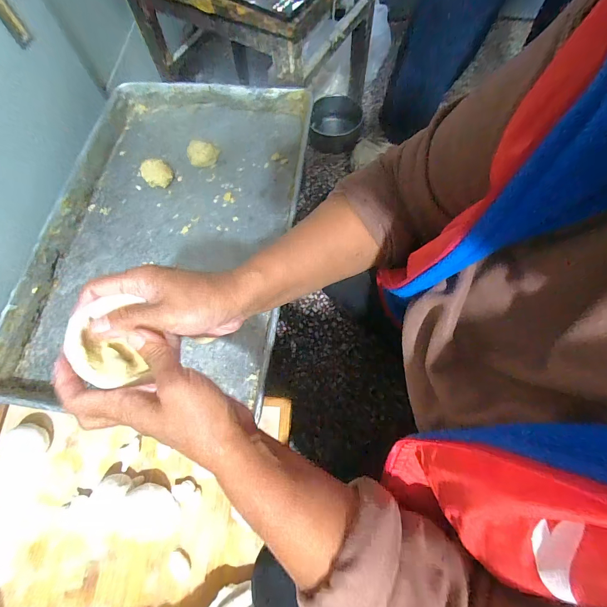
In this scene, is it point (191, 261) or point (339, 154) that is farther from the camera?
point (339, 154)

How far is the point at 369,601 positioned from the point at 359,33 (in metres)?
1.014

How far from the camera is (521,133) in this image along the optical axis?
168 millimetres

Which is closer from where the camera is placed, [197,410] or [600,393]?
[600,393]

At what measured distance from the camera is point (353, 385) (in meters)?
0.707

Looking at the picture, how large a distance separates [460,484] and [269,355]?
26.9 centimetres

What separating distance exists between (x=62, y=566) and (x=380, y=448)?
0.519 metres

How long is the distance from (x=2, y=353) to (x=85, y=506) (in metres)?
0.238

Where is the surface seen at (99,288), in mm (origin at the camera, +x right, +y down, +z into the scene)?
(-163, -12, 250)

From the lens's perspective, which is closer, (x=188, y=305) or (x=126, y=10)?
(x=188, y=305)

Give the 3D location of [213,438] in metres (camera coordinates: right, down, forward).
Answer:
(-0.061, 0.090, 0.215)

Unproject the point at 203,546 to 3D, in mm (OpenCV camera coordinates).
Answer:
(-123, 296, 398)

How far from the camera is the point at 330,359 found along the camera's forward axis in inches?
28.66

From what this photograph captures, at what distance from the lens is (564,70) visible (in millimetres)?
147

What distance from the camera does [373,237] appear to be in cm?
30.5

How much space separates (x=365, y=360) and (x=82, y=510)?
53.8cm

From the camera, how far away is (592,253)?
15.8 centimetres

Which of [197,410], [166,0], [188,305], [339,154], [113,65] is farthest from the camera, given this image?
[339,154]

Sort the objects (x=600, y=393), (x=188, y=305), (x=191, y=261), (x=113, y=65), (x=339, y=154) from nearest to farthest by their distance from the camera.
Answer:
(x=600, y=393) < (x=188, y=305) < (x=191, y=261) < (x=113, y=65) < (x=339, y=154)

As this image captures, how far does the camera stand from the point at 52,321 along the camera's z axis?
0.491 meters

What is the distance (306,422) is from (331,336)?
192mm

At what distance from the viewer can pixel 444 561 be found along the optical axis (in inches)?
8.34

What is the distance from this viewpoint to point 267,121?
59.6 cm
